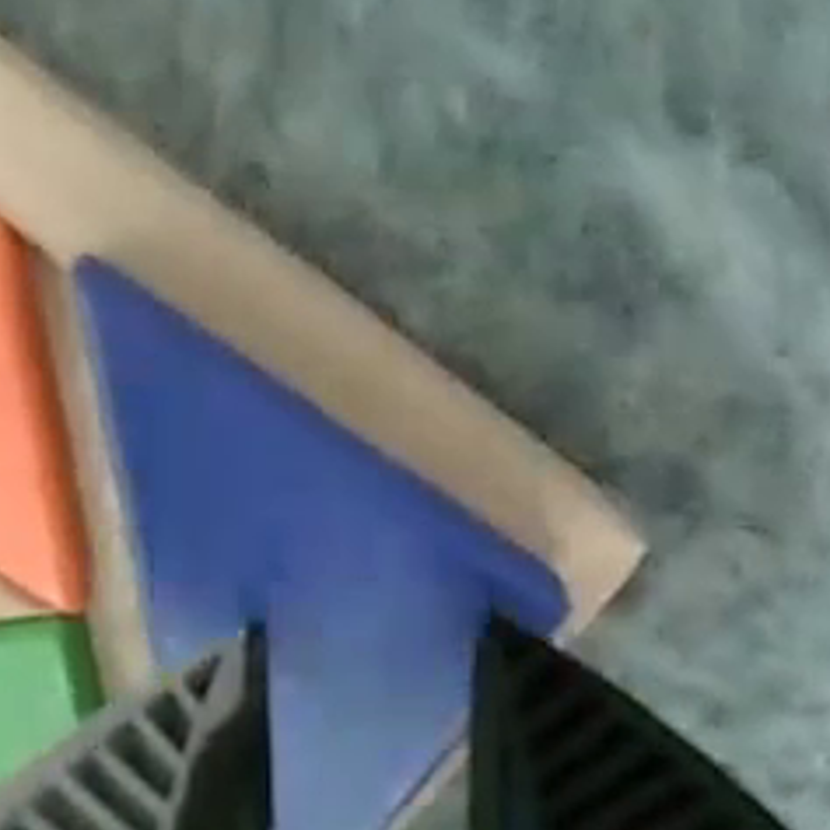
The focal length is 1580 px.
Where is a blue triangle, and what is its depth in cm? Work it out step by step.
Pixel: (274, 520)
Endpoints: (148, 629), (513, 546)
Size in pixels = sqrt((513 - 148)^2 + (629 - 546)^2) = 374 px
Actual size ≈ 3.1 cm
Depth = focal length * actual size / size in pixels = 1580 * 3.1 / 374 = 13.1 cm
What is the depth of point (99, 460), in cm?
13.5
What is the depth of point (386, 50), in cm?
13.1
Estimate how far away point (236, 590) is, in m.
0.131
